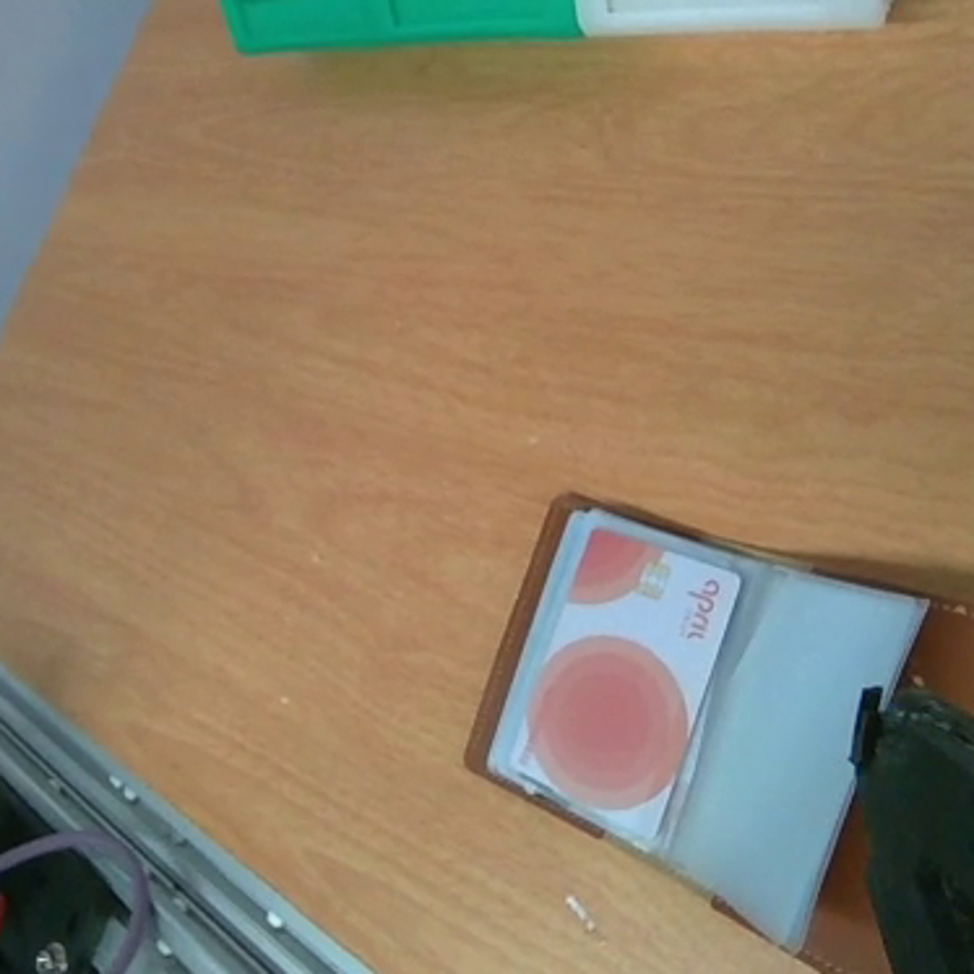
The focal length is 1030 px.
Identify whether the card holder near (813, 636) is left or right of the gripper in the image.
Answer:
Going by the photo, right.
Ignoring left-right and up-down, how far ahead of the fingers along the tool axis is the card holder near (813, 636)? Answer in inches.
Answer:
Around 6.2 in forward.
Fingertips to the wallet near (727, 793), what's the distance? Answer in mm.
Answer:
Around 235 mm, I'd say.
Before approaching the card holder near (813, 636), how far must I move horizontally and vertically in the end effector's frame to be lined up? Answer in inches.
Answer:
Go 4.8 in right and 4.6 in down.
